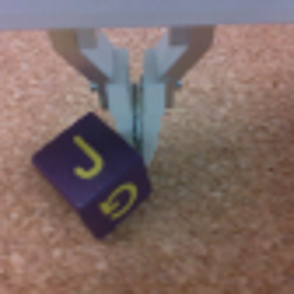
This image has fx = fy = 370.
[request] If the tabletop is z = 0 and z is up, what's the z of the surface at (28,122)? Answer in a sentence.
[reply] The surface at (28,122) is 0.0 cm above the tabletop.
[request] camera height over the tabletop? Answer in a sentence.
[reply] The lens's height over the tabletop is 15.8 cm.
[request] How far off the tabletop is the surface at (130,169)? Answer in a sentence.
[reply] Measured up from the tabletop, the surface at (130,169) is at 3.8 cm.
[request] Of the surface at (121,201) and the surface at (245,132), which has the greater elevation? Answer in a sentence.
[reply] Of the surface at (121,201) and the surface at (245,132), the surface at (121,201) is higher.
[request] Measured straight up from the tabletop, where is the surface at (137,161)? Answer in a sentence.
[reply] Relative to the tabletop, the height of the surface at (137,161) is 3.9 cm.
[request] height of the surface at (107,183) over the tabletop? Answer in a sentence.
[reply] The surface at (107,183) is 3.8 cm above the tabletop.
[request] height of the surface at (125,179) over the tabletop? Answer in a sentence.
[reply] The surface at (125,179) is 3.4 cm above the tabletop.
